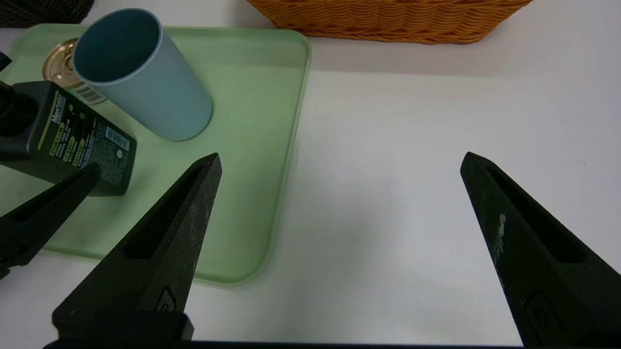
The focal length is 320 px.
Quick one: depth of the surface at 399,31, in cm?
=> 31.6 cm, roughly.
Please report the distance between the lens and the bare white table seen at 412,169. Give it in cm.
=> About 28.1 cm from the camera.
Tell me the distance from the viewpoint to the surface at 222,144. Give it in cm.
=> Maybe 31.3 cm.
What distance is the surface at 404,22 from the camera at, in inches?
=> Maybe 11.7 in.
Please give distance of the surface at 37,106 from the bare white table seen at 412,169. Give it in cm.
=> roughly 29.6 cm
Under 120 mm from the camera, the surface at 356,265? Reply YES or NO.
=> NO
